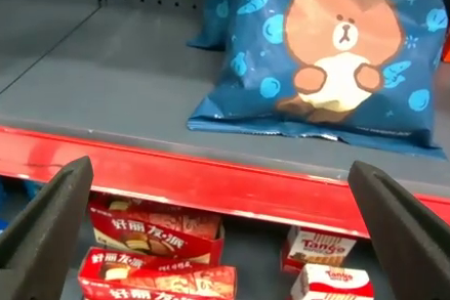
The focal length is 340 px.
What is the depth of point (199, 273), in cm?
52.9
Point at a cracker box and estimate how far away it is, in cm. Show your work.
Location: (152, 288)
Endpoints: (79, 278), (232, 299)
Apparent size = sqrt((232 - 79)**2 + (299 - 278)**2) = 154 px
True size ~ 23.9 cm
Depth = focal length * true size / apparent size = 340 * 23.9 / 154 = 52.8 cm
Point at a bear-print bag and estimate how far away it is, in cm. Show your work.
Location: (331, 62)
Endpoints: (227, 52), (432, 75)
Apparent size = sqrt((432 - 227)**2 + (75 - 52)**2) = 206 px
True size ~ 16.2 cm
Depth = focal length * true size / apparent size = 340 * 16.2 / 206 = 26.7 cm
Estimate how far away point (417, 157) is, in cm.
28.2
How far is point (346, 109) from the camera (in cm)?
26.7
